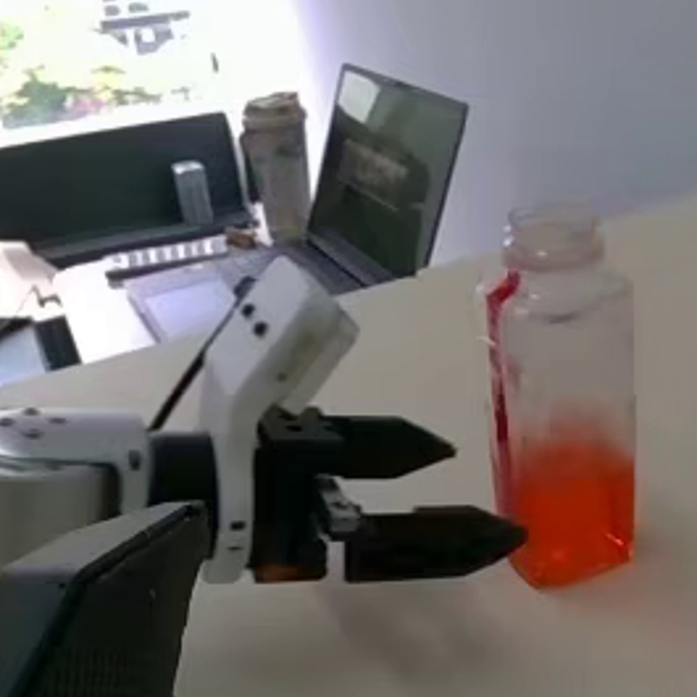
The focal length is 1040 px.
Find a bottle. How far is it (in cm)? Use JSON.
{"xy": [561, 311], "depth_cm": 38.1}
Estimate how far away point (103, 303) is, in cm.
114.7
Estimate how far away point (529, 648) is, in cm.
41.4
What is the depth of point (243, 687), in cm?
40.5
